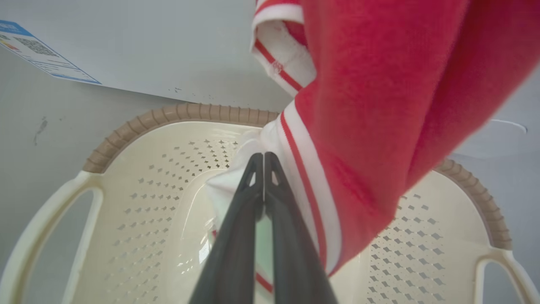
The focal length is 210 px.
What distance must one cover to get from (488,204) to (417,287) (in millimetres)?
110

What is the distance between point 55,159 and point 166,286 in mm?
249

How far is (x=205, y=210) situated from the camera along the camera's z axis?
0.273 m

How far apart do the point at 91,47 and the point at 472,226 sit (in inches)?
14.65

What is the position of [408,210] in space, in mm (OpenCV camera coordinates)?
(149, 68, 216)

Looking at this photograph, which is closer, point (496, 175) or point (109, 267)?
point (109, 267)

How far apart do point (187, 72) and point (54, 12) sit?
4.21 inches

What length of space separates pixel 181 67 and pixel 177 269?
233 mm

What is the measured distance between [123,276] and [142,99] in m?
0.242

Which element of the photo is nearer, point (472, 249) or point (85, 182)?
point (85, 182)

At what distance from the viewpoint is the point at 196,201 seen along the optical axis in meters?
0.268

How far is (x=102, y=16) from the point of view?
0.478 ft

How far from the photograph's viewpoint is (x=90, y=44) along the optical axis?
0.187 meters

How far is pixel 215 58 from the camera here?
0.173 meters

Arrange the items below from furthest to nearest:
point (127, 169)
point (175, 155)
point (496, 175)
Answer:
point (496, 175)
point (175, 155)
point (127, 169)

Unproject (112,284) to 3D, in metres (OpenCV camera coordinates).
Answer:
(-0.125, 0.111, 0.159)

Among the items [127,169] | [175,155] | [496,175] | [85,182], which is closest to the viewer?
[85,182]

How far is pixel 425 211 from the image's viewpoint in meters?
0.195

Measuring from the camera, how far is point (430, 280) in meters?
0.188

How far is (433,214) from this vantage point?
7.43 inches

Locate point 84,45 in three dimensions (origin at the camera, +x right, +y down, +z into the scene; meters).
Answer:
(-0.177, -0.097, 0.191)

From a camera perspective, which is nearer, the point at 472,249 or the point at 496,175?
the point at 472,249

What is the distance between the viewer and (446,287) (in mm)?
172
